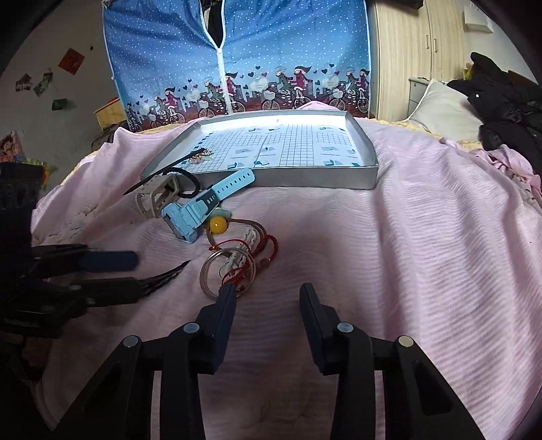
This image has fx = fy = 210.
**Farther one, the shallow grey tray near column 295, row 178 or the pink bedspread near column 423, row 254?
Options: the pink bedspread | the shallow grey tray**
the shallow grey tray

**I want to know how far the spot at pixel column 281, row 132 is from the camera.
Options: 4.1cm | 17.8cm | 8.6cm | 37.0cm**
37.0cm

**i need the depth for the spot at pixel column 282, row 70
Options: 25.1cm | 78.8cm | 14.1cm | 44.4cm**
78.8cm

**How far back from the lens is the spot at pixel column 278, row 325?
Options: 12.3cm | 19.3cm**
12.3cm

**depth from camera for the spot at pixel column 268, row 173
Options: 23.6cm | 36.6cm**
23.6cm

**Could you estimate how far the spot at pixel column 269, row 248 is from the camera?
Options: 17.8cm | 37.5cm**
17.8cm

